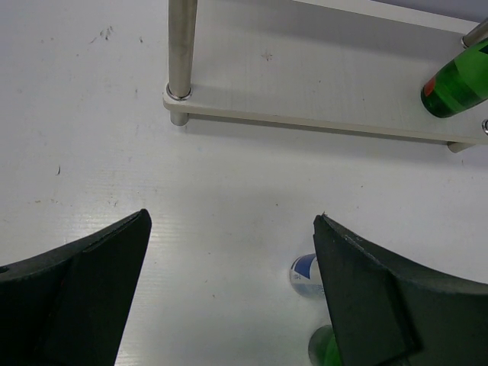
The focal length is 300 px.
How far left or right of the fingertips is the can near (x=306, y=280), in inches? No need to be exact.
Probably 3 in right.
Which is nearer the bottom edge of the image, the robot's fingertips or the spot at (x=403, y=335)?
The spot at (x=403, y=335) is nearer the bottom of the image than the robot's fingertips.
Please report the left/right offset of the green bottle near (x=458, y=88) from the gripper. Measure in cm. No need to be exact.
28 cm right or so.
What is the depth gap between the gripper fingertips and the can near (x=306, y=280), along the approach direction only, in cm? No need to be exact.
5 cm ahead.
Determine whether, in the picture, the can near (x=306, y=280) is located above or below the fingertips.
In the picture, the can near (x=306, y=280) is below the fingertips.
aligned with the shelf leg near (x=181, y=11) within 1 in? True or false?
false
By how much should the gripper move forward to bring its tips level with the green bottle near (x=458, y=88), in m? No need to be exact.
Roughly 0.26 m.
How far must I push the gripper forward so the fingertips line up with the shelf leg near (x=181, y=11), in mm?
180 mm.
